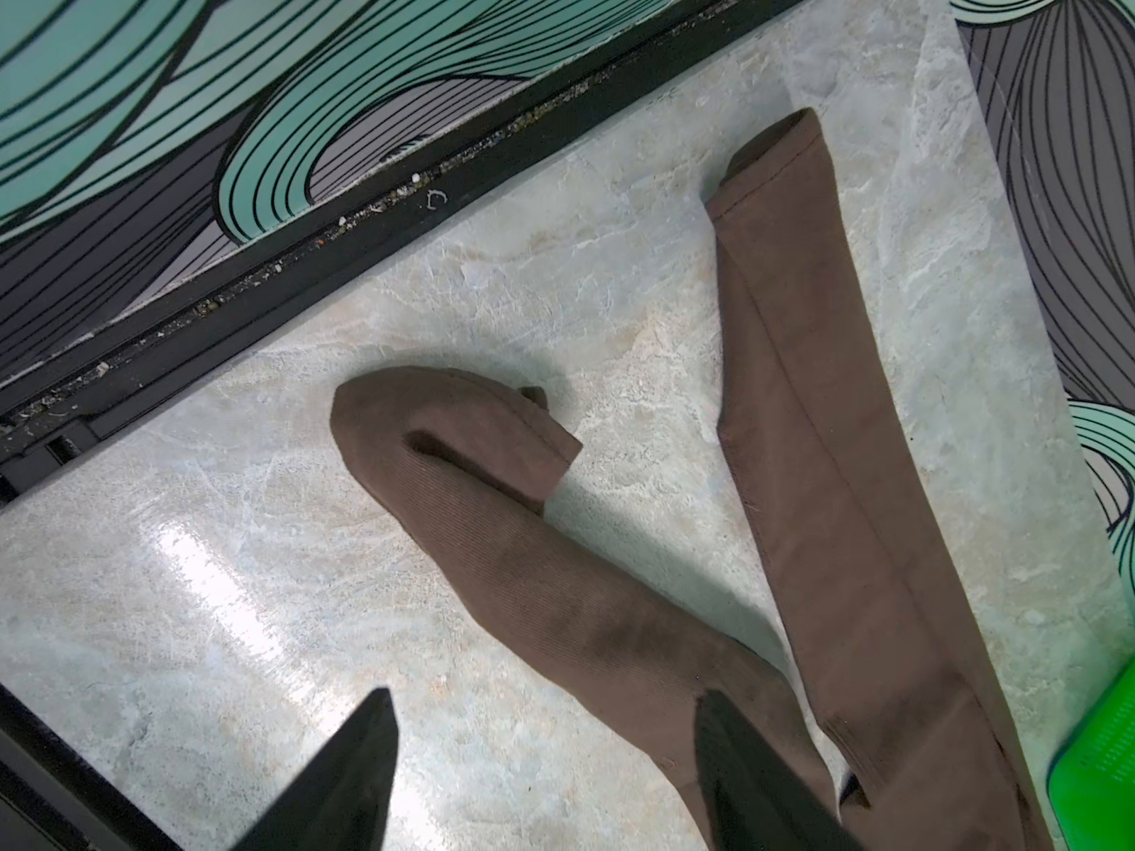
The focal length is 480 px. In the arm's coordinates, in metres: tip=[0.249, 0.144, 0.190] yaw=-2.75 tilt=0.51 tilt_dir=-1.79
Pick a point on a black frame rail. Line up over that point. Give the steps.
Black frame rail: at (287, 273)
Spot straight below the gripper: (446, 531)
Gap right in the picture ≈ -0.081 m
Gap up in the picture ≈ 0.132 m
Picture right, in the arm's axes = (cos(yaw), sin(yaw)) = (cos(-2.75), sin(-2.75)) = (-0.924, -0.382)
Picture up, in the arm's axes = (-sin(yaw), cos(yaw)) = (0.382, -0.924)
Move = gap right × picture right + gap up × picture up = -0.081 × (-0.924, -0.382) + 0.132 × (0.382, -0.924) = (0.125, -0.091) m
New position = tip + move = (0.249, 0.144) + (0.125, -0.091) = (0.374, 0.053) m
Distance to move = √(0.125² + (-0.091)²) = 0.155 m
Lined up before the move (within 0.02 m)? 0.155 ≥ 0.02, so no
